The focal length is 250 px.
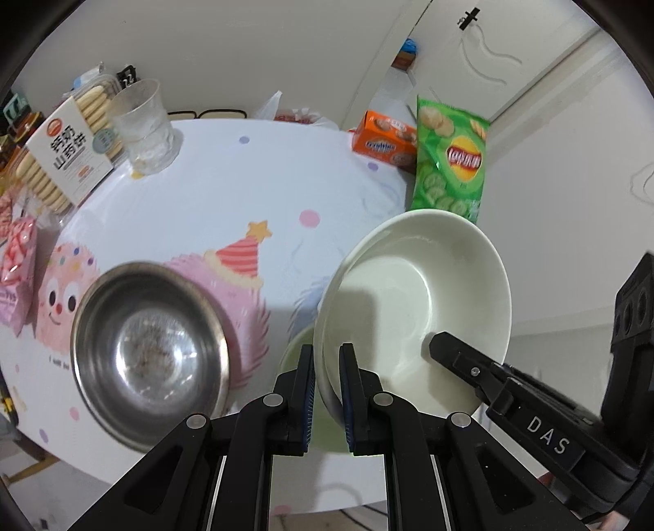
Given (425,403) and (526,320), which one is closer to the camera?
(425,403)

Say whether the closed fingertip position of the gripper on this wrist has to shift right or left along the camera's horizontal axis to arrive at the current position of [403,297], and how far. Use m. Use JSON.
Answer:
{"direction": "right", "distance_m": 0.046}

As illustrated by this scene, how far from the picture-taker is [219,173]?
27.3 cm

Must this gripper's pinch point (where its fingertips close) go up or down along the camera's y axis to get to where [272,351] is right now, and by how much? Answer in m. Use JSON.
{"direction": "down", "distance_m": 0.031}

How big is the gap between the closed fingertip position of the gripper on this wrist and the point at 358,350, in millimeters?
23

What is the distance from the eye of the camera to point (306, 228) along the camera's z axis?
28.7 centimetres

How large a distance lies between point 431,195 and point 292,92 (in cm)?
80.8

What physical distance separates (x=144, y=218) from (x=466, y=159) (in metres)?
0.414

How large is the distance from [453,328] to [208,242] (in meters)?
0.252

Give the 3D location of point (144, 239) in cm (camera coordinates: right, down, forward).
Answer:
(-21.7, -5.6, 23.4)

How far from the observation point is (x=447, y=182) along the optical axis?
264mm

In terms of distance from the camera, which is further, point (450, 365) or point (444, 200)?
point (444, 200)

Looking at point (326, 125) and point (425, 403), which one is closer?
point (425, 403)

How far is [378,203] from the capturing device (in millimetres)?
320

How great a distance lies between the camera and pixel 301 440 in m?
0.061

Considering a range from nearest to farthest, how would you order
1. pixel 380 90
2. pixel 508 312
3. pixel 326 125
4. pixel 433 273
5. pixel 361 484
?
1. pixel 508 312
2. pixel 433 273
3. pixel 361 484
4. pixel 326 125
5. pixel 380 90

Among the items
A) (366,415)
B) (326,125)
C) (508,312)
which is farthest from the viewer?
(326,125)

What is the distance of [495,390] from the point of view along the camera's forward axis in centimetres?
8.6

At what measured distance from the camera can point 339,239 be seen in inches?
11.59

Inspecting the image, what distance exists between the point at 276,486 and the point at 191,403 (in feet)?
0.440

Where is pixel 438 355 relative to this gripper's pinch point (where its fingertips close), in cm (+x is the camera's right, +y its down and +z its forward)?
(6.5, 0.5, 0.3)

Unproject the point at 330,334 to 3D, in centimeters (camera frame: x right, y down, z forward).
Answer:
(0.1, 2.6, 13.6)

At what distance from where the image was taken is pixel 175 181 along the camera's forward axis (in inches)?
10.11

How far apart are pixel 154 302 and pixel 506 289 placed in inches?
11.53

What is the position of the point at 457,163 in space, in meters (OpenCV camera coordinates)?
(0.162, -0.157, 0.258)

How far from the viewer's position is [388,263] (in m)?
0.147

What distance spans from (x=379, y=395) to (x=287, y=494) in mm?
254
